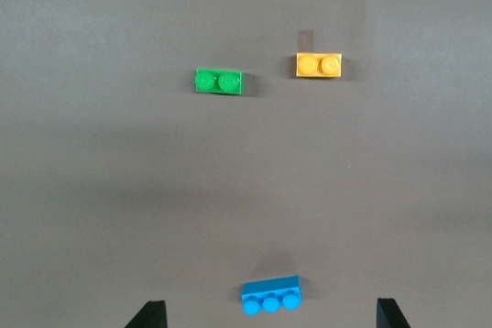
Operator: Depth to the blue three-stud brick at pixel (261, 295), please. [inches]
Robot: roughly 22.4 in
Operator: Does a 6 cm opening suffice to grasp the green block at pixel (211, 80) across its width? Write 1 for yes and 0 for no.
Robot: 1
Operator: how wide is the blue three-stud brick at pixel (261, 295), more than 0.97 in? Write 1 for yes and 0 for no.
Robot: 1
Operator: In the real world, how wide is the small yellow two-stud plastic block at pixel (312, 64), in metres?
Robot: roughly 0.032 m
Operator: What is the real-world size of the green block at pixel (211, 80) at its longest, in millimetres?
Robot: roughly 65 mm
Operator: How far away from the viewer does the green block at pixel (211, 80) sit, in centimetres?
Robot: roughly 47.9 cm
